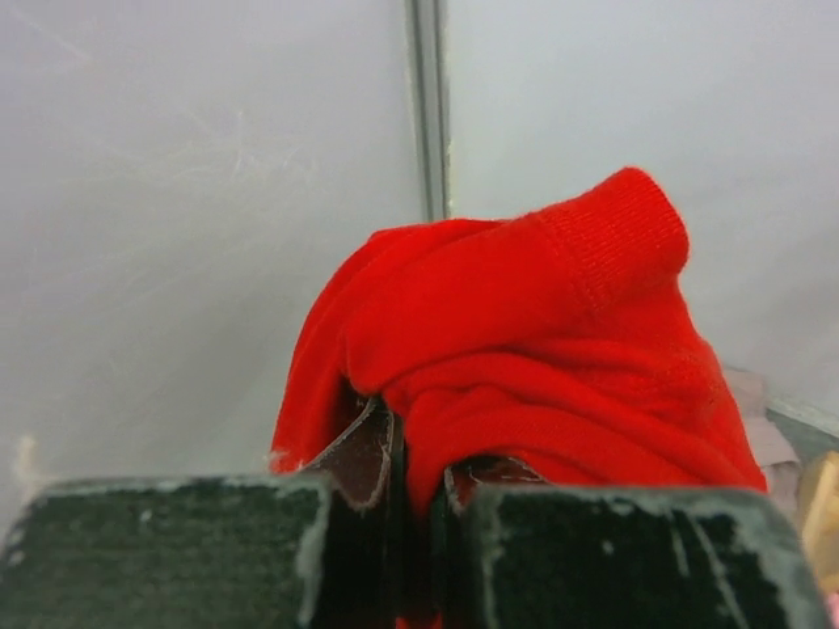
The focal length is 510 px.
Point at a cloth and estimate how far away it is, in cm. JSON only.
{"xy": [776, 457], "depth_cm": 54.0}
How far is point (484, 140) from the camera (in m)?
0.609
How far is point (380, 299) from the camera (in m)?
0.107
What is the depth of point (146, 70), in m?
0.316
